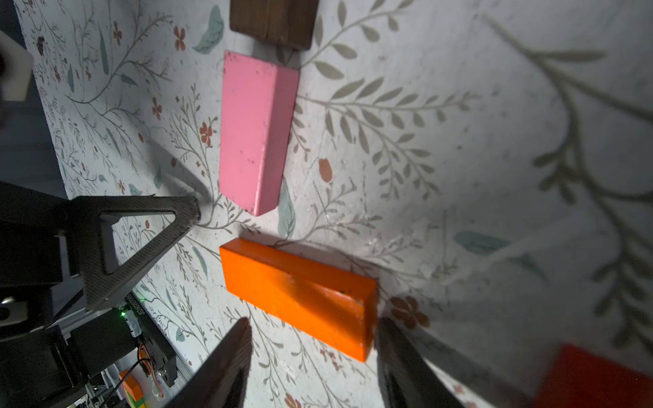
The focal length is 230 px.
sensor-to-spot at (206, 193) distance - 15.2 centimeters
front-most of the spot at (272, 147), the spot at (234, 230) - the spot at (272, 147)
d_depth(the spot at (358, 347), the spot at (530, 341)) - 2.2 centimeters
